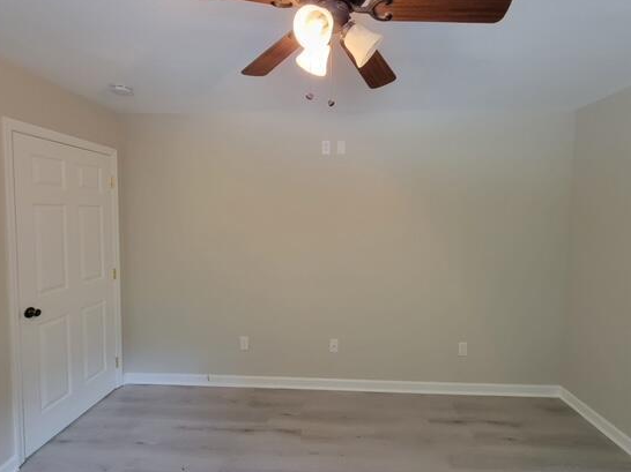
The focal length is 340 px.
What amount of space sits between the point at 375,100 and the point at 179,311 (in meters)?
2.42

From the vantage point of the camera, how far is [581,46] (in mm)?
1705

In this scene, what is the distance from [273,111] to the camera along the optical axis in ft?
9.34

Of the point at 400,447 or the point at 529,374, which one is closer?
the point at 400,447

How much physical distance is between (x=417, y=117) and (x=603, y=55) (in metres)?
1.22

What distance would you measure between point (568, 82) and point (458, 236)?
1.27 m

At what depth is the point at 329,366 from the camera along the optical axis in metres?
2.98

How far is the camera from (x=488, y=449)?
223cm

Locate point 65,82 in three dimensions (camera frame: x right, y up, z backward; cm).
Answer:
(-164, 101, -222)

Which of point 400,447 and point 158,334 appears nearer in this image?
point 400,447

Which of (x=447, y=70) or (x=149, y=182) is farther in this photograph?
(x=149, y=182)

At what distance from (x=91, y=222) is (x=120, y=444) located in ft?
5.23

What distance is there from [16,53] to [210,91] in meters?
1.04

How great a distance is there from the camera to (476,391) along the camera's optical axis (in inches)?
114

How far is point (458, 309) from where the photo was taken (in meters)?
2.86

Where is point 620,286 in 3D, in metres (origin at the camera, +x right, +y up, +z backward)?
(2.08, -0.35, -2.29)

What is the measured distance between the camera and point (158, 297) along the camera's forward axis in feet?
9.89

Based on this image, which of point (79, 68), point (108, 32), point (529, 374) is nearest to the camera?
point (108, 32)

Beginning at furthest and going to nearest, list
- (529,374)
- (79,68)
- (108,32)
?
(529,374), (79,68), (108,32)

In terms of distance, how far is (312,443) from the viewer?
2282 millimetres

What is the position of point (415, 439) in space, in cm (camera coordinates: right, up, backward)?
(69, -140, -233)

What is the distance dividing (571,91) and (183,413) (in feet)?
12.1

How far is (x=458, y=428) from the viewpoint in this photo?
2.44 metres
